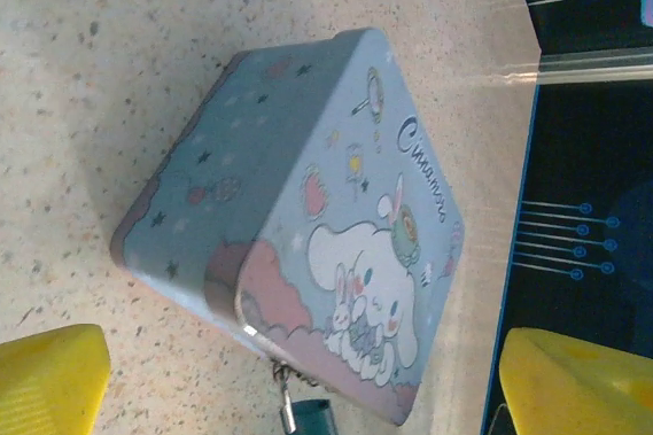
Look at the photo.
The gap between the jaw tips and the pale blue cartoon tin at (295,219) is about 0.064m.
